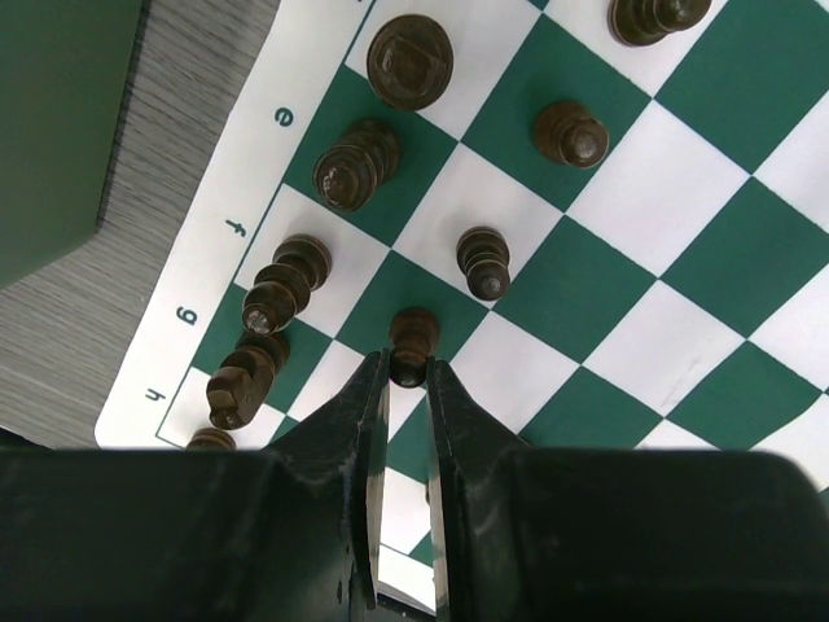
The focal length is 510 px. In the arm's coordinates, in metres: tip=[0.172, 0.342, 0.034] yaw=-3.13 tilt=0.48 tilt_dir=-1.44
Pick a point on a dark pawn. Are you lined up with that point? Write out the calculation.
Dark pawn: at (416, 327)
Spot straight below the gripper: (406, 371)
Error right in the picture ≈ 0.002 m
Error up in the picture ≈ 0.011 m
Picture right, in the arm's axes = (cos(yaw), sin(yaw)) = (cos(-3.13), sin(-3.13)) = (-1.000, -0.012)
Picture up, in the arm's axes = (-sin(yaw), cos(yaw)) = (0.012, -1.000)
Move = error right × picture right + error up × picture up = 0.002 × (-1.000, -0.012) + 0.011 × (0.012, -1.000) = (-0.002, -0.011) m
Target = tip + move = (0.172, 0.342) + (-0.002, -0.011) = (0.170, 0.331) m
Length of the move = √((-0.002)² + (-0.011)²) = 0.011 m
Lined up (within 0.02 m)? 0.011 < 0.02, so yes
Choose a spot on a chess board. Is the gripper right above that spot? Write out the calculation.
Chess board: at (661, 320)
Spot straight below the gripper: (406, 371)
Error right in the picture ≈ 0.079 m
Error up in the picture ≈ 0.010 m
Picture right, in the arm's axes = (cos(yaw), sin(yaw)) = (cos(-3.13), sin(-3.13)) = (-1.000, -0.012)
Picture up, in the arm's axes = (-sin(yaw), cos(yaw)) = (0.012, -1.000)
Move = error right × picture right + error up × picture up = 0.079 × (-1.000, -0.012) + 0.010 × (0.012, -1.000) = (-0.079, -0.011) m
Target = tip + move = (0.172, 0.342) + (-0.079, -0.011) = (0.093, 0.331) m
Length of the move = √((-0.079)² + (-0.011)²) = 0.080 m
Lined up (within 0.02 m)? 0.080 ≥ 0.02, so no
